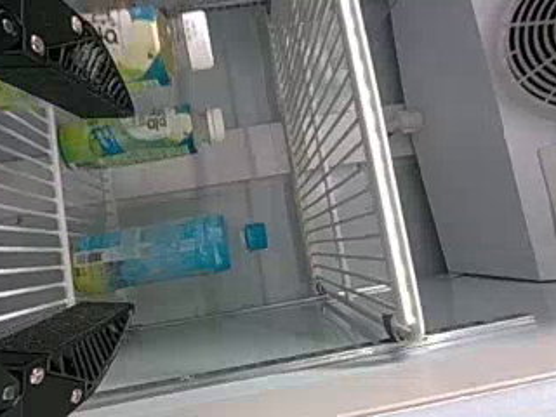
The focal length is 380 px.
Query: What depth does the camera see the blue bottle at (162, 252) at in millimeters?
Result: Relative to the camera, the blue bottle at (162, 252) sits at a depth of 381 millimetres.
Query: How much more remote from the camera is the surface at (223, 172) than the surface at (403, 320) in millimeters?
Result: The additional distance from the camera to the surface at (223, 172), beyond the surface at (403, 320), is 333 millimetres.
Query: What is the distance between the camera and the surface at (468, 117) in millimeters?
Result: The picture puts the surface at (468, 117) at a depth of 462 millimetres.
Query: Range to the surface at (92, 46) in millimeters?
Result: The estimated depth of the surface at (92, 46) from the camera is 148 millimetres.
Query: Is the surface at (226, 212) further back in the scene than the surface at (113, 72)? Write 1 for yes and 0 for no.
Result: 1
Query: How long would a straight line from the surface at (113, 72) to the blue bottle at (162, 252) be in millimeters?
Result: distance from the surface at (113, 72) to the blue bottle at (162, 252) is roughly 246 millimetres
Query: At what distance from the camera does the surface at (188, 202) appear in millimeters?
Result: The surface at (188, 202) is at a depth of 568 millimetres.
